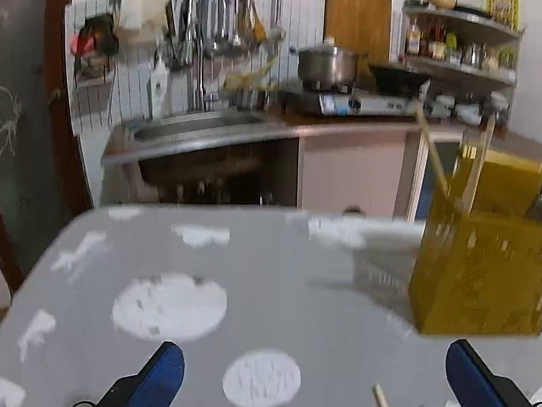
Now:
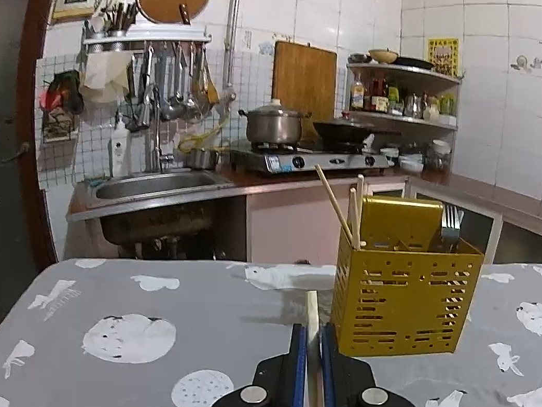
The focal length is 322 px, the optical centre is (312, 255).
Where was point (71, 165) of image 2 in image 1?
[107, 108]
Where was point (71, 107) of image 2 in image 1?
[105, 50]
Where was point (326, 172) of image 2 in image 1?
[383, 117]
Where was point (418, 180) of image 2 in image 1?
[475, 133]
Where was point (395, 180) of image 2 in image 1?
[453, 131]
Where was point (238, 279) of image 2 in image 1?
[301, 234]
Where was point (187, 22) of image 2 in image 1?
out of view
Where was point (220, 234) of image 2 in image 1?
[266, 175]
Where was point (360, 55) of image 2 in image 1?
[417, 0]
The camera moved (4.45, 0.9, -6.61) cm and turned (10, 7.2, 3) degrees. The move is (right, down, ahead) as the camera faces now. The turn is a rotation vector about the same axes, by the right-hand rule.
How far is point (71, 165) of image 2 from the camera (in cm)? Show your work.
In image 1: (107, 108)
Lens distortion: too large to triangulate
Depth ≈ 109.4 cm
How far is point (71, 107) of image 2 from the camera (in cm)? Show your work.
In image 1: (105, 50)
Lens distortion: too large to triangulate
Depth ≈ 92.2 cm
